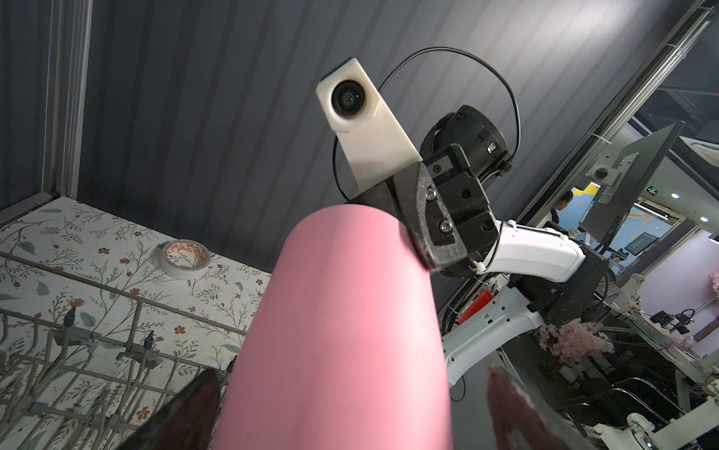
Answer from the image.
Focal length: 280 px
distance from camera to the spot at 414,121	60.5 centimetres
distant one of the spot at 189,423, the spot at 182,366	The spot at 182,366
closer to camera (the spot at 70,97 vs the spot at 568,144)	The spot at 70,97
the spot at 104,137 depth (from camera)	55.7 centimetres
